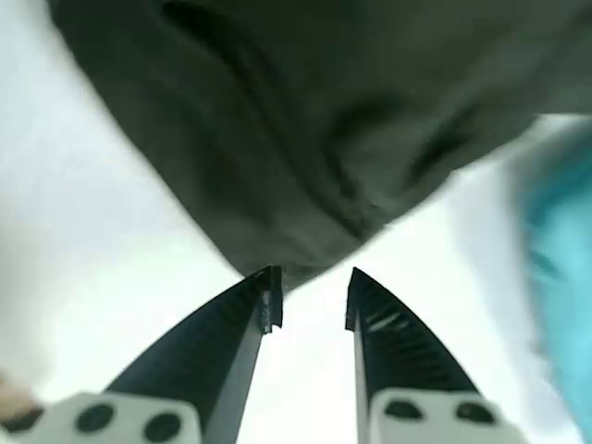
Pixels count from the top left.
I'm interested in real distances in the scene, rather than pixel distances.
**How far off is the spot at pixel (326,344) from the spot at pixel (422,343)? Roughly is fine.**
82 mm.

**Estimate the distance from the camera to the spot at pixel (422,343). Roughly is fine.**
95 mm.

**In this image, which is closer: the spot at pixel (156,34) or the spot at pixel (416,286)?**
The spot at pixel (156,34).

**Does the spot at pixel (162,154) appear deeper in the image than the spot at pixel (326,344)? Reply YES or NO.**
NO.

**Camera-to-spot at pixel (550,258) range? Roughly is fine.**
132 mm.

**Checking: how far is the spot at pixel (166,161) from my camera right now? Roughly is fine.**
137 mm.

